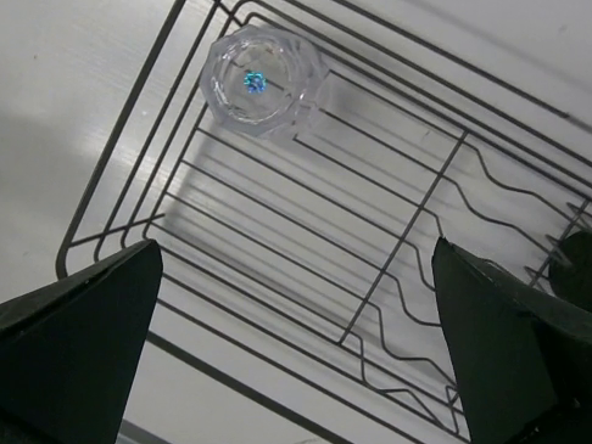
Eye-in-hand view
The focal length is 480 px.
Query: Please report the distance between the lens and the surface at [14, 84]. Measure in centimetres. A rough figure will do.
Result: I'd estimate 42cm.
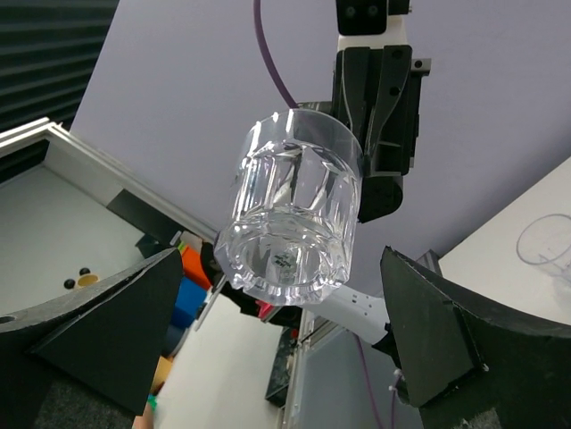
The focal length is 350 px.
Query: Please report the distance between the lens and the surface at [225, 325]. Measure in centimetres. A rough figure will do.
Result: I'd estimate 269cm.
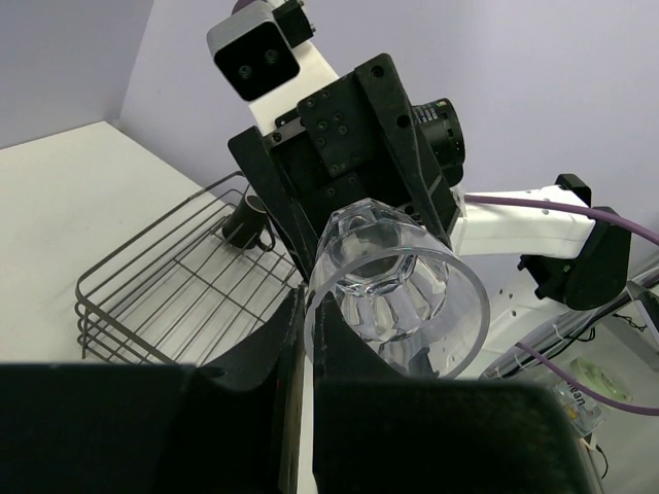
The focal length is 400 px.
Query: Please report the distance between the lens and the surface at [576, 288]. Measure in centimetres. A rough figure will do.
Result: I'd estimate 43cm.
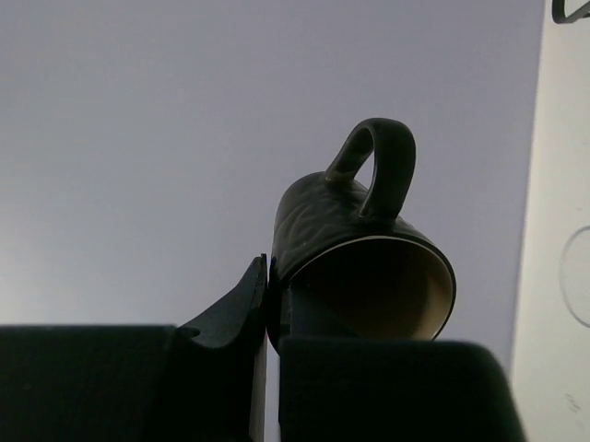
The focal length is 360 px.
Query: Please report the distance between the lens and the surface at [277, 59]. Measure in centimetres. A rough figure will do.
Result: I'd estimate 59cm.
